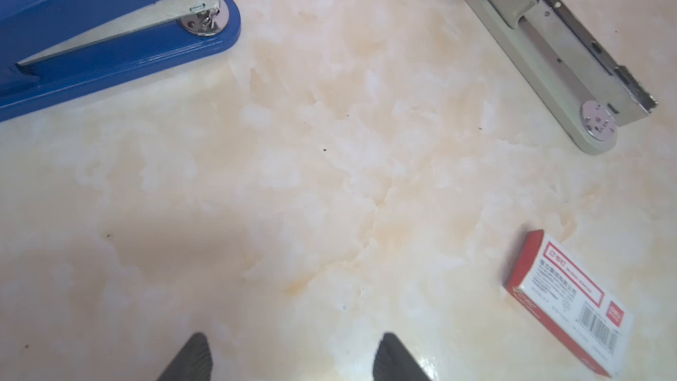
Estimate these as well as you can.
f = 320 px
With respect to the picture, does the red label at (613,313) head down or up to reach the blue stapler?
up
Would the gripper be moving away from the blue stapler if it shifted to the right? Write 1 for yes and 0 for no.
1
one word, left or right: which side of the blue stapler is the red label on in the picture?
right
Compared with the blue stapler, is the red label closer to the camera or farther from it?
farther
